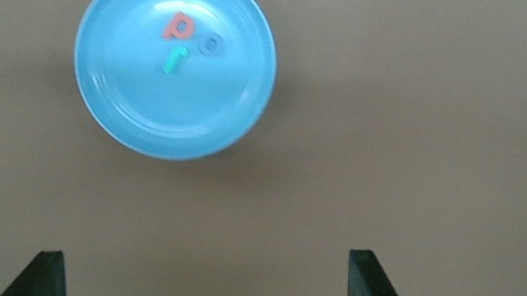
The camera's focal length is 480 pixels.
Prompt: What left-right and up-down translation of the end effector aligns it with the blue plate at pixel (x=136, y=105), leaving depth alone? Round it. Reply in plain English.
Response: Shift it 10 centimeters left and 1 centimeter up.

